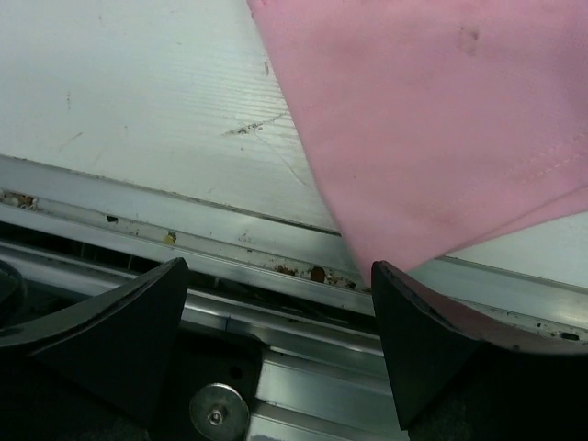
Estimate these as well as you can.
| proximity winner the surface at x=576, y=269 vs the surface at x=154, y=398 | surface at x=154, y=398 |
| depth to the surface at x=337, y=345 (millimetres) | 173 |
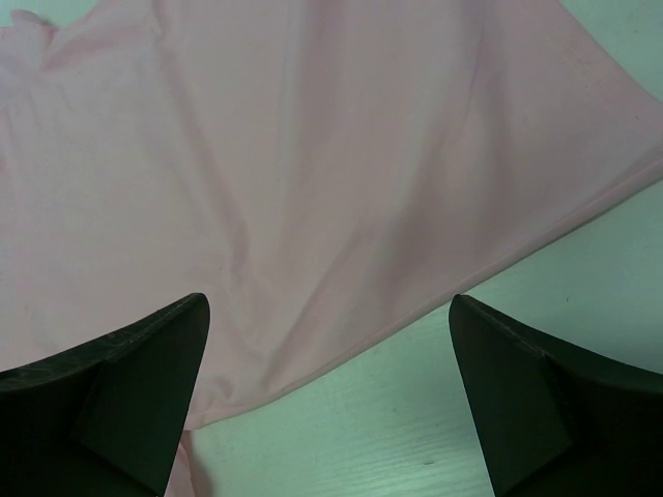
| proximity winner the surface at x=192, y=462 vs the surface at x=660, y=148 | surface at x=660, y=148 |
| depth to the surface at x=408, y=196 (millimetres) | 261 |
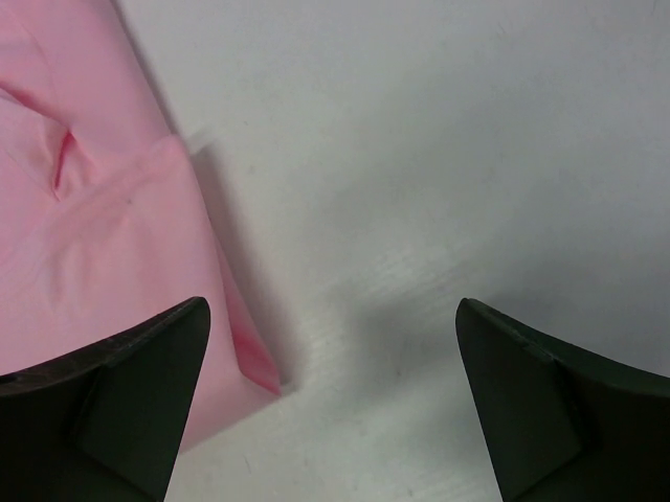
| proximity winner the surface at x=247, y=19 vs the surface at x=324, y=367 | surface at x=324, y=367 |
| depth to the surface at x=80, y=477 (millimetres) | 76 |
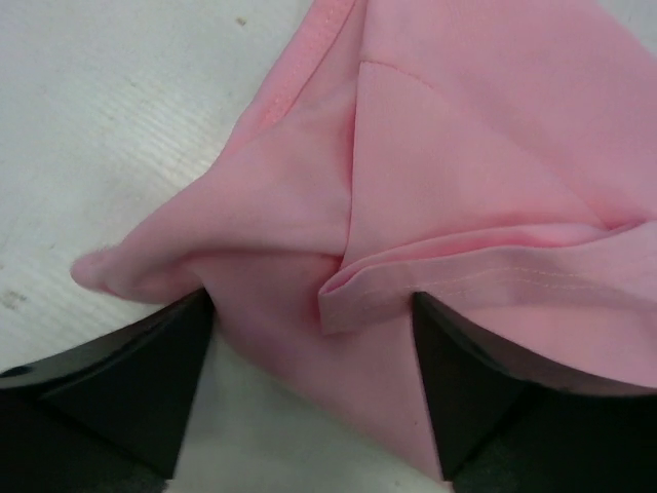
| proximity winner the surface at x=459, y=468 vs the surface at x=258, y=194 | surface at x=459, y=468 |
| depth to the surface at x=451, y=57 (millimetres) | 150 |
